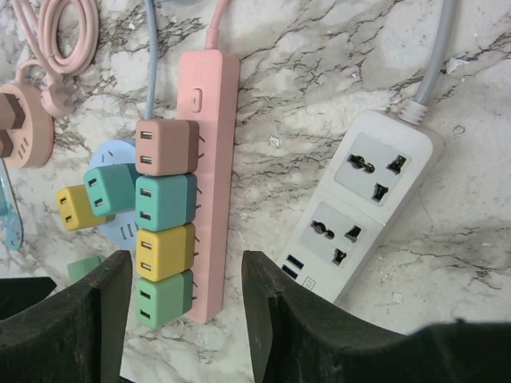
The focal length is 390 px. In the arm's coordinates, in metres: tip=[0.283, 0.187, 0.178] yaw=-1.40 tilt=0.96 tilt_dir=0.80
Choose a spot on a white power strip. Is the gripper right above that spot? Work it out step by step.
White power strip: at (382, 161)
Where the gripper would land: (326, 213)
Gap right in the picture ≈ 0.033 m
Gap up in the picture ≈ 0.035 m
Picture right, in the arm's axes = (cos(yaw), sin(yaw)) = (cos(-1.40), sin(-1.40)) = (0.170, -0.985)
Picture up, in the arm's axes = (-sin(yaw), cos(yaw)) = (0.985, 0.170)
Move = gap right · picture right + gap up · picture up = 0.033 · (0.170, -0.985) + 0.035 · (0.985, 0.170) = (0.040, -0.027) m
Target = tip + move = (0.283, 0.187) + (0.040, -0.027) = (0.323, 0.160) m
Distance to move = √(0.040² + (-0.027)²) = 0.048 m
Lined up (within 0.02 m)? 0.048 ≥ 0.02, so no
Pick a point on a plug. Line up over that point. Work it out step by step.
Plug: at (167, 137)
Where the gripper would land: (326, 213)
Gap right in the picture ≈ -0.105 m
Gap up in the picture ≈ 0.052 m
Picture right, in the arm's axes = (cos(yaw), sin(yaw)) = (cos(-1.40), sin(-1.40)) = (0.170, -0.985)
Picture up, in the arm's axes = (-sin(yaw), cos(yaw)) = (0.985, 0.170)
Move = gap right · picture right + gap up · picture up = -0.105 · (0.170, -0.985) + 0.052 · (0.985, 0.170) = (0.033, 0.112) m
Target = tip + move = (0.283, 0.187) + (0.033, 0.112) = (0.316, 0.299) m
Distance to move = √(0.033² + 0.112²) = 0.117 m
Lined up before moving (within 0.02 m)? 0.117 ≥ 0.02, so no
